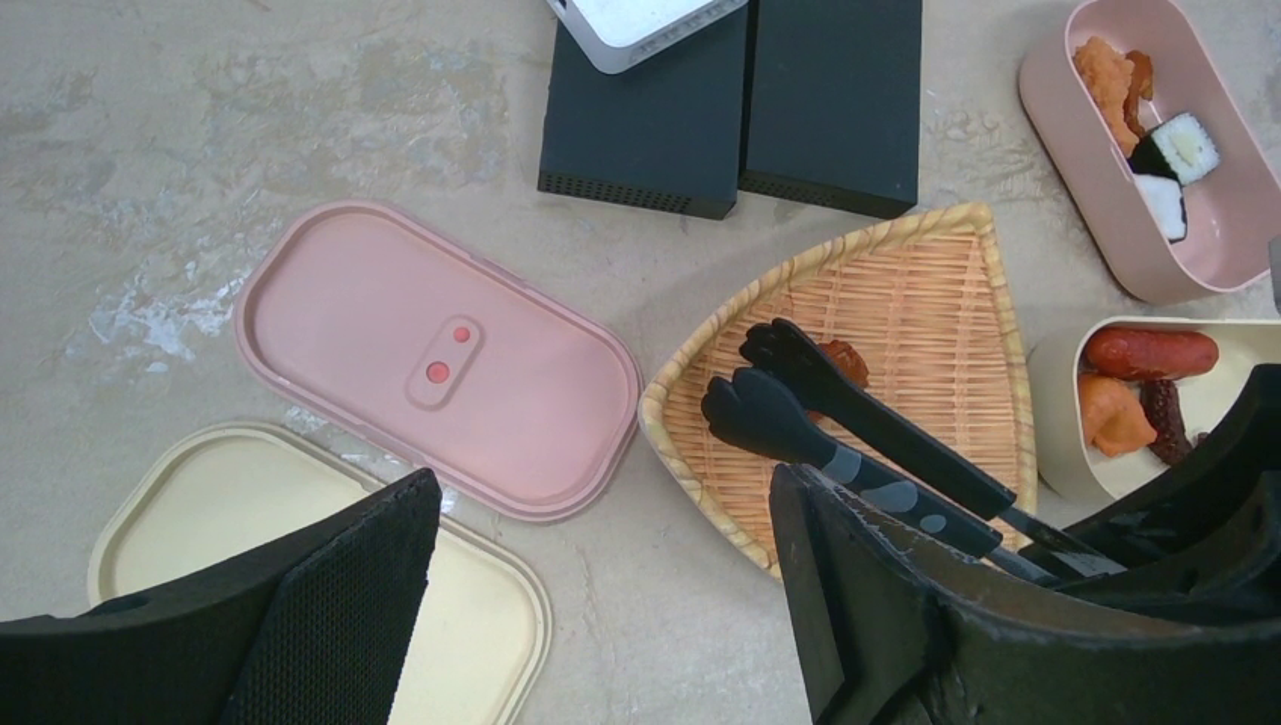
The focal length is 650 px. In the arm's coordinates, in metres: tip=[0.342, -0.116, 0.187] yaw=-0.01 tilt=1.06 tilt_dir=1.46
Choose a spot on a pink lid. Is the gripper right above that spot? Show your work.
Pink lid: at (393, 333)
Going straight down, the gripper lands at: (567, 490)
Gap right in the image ≈ -0.085 m
Gap up in the image ≈ 0.071 m
Image right, in the arm's axes = (cos(yaw), sin(yaw)) = (cos(-0.01), sin(-0.01)) = (1.000, -0.010)
Image up, in the arm's axes = (-sin(yaw), cos(yaw)) = (0.010, 1.000)
Move = gap right · image right + gap up · image up = -0.085 · (1.000, -0.010) + 0.071 · (0.010, 1.000) = (-0.084, 0.072) m
New position = tip + move = (0.342, -0.116) + (-0.084, 0.072) = (0.258, -0.044) m
Distance to move = √((-0.084)² + 0.072²) = 0.111 m
Lined up (within 0.02 m)? 0.111 ≥ 0.02, so no
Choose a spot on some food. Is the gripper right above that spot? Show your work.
Food: at (1136, 355)
Going straight down, the gripper lands at: (567, 490)
Gap right in the image ≈ 0.301 m
Gap up in the image ≈ 0.073 m
Image right, in the arm's axes = (cos(yaw), sin(yaw)) = (cos(-0.01), sin(-0.01)) = (1.000, -0.010)
Image up, in the arm's axes = (-sin(yaw), cos(yaw)) = (0.010, 1.000)
Move = gap right · image right + gap up · image up = 0.301 · (1.000, -0.010) + 0.073 · (0.010, 1.000) = (0.302, 0.070) m
New position = tip + move = (0.342, -0.116) + (0.302, 0.070) = (0.644, -0.046) m
Distance to move = √(0.302² + 0.070²) = 0.310 m
Lined up (within 0.02 m)? 0.310 ≥ 0.02, so no
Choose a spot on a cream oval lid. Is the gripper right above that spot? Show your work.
Cream oval lid: at (242, 484)
Going straight down, the gripper lands at: (567, 490)
Gap right in the image ≈ -0.143 m
Gap up in the image ≈ 0.001 m
Image right, in the arm's axes = (cos(yaw), sin(yaw)) = (cos(-0.01), sin(-0.01)) = (1.000, -0.010)
Image up, in the arm's axes = (-sin(yaw), cos(yaw)) = (0.010, 1.000)
Move = gap right · image right + gap up · image up = -0.143 · (1.000, -0.010) + 0.001 · (0.010, 1.000) = (-0.143, 0.002) m
New position = tip + move = (0.342, -0.116) + (-0.143, 0.002) = (0.199, -0.114) m
Distance to move = √((-0.143)² + 0.002²) = 0.143 m
Lined up (within 0.02 m)? 0.143 ≥ 0.02, so no
